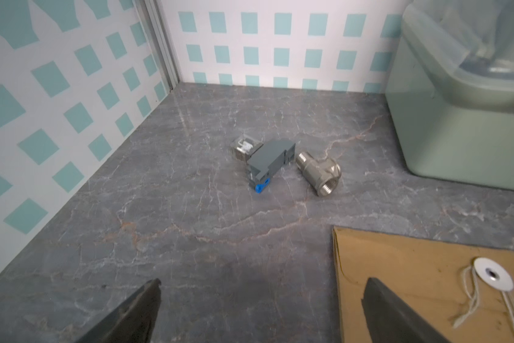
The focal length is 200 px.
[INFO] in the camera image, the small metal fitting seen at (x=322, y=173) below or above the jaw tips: Above.
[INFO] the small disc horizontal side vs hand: Right.
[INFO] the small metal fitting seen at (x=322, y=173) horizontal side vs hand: Right.
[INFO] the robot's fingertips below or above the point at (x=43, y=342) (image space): Above.
